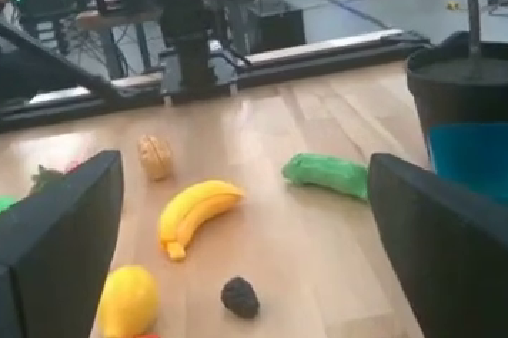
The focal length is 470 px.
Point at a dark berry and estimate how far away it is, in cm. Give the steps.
Position in the image: (237, 297)
Endpoints: (226, 284), (256, 314)
Apparent size = sqrt((256 - 226)^2 + (314 - 284)^2) = 42 px
True size: about 2.9 cm
Depth = focal length * true size / apparent size = 470 * 2.9 / 42 = 32.5 cm
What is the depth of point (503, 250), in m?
0.066
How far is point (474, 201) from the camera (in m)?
0.079
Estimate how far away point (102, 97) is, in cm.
78.0
